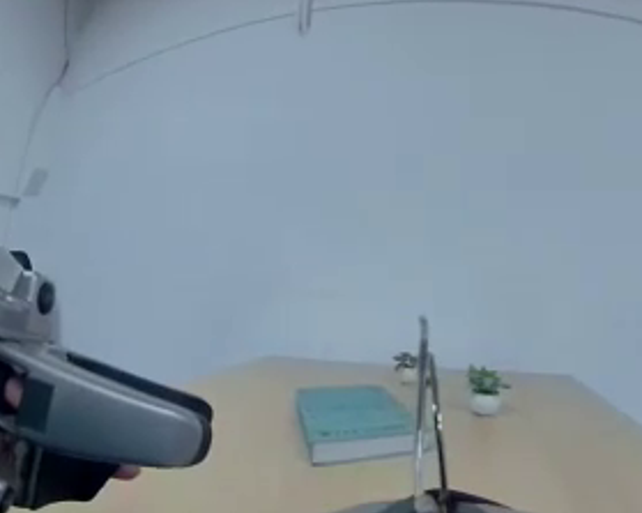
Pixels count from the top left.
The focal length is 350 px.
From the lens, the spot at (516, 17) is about 45 in away.
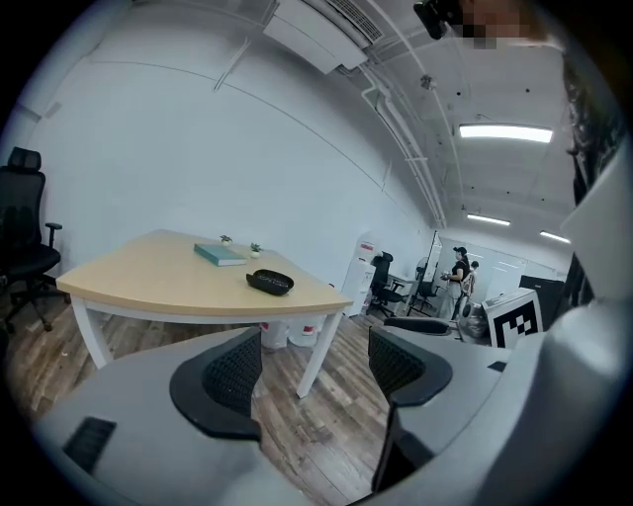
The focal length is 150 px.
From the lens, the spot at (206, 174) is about 39 in away.
